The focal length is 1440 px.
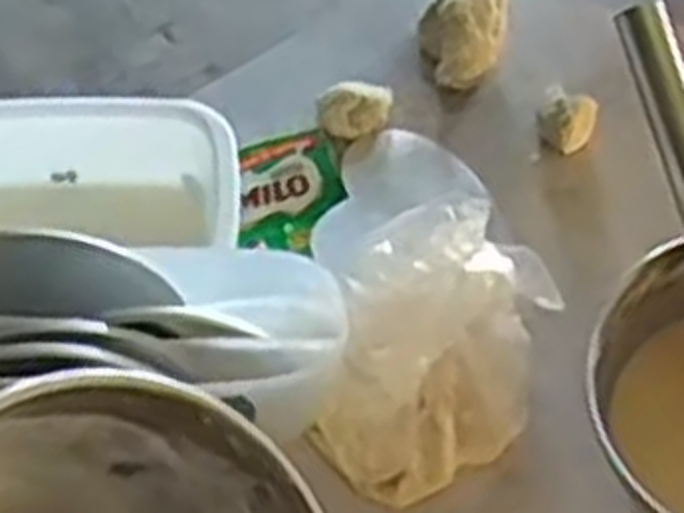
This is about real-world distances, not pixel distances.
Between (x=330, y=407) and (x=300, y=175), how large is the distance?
0.15 m

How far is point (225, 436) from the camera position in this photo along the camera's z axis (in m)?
0.36

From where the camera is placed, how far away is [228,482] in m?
0.37

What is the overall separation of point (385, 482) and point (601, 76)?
265 mm

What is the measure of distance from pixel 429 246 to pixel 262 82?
0.25 m

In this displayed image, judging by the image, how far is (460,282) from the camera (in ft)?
1.98

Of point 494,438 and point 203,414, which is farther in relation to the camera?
point 494,438

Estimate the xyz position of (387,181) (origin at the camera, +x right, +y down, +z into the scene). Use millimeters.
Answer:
(24, -40, 762)

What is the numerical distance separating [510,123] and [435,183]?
0.230 ft

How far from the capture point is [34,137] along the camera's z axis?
2.487 ft

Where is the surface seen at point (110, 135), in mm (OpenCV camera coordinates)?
(-123, -64, 761)

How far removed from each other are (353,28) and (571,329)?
0.776 ft

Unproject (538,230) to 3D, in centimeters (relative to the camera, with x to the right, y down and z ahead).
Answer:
(10.2, -1.3, 74.5)

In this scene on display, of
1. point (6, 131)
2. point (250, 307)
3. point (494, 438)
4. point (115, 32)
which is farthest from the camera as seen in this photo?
point (115, 32)

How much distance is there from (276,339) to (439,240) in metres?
0.09

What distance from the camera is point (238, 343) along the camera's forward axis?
1.936 feet

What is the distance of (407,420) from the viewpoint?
26.11 inches

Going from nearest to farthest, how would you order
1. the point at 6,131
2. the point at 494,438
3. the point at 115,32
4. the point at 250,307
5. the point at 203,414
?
the point at 203,414, the point at 250,307, the point at 494,438, the point at 6,131, the point at 115,32

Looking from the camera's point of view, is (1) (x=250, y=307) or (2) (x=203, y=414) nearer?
(2) (x=203, y=414)

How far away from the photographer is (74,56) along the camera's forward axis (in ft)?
5.62

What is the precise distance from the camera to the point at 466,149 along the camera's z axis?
2.601 feet

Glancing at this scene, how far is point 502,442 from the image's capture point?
677mm
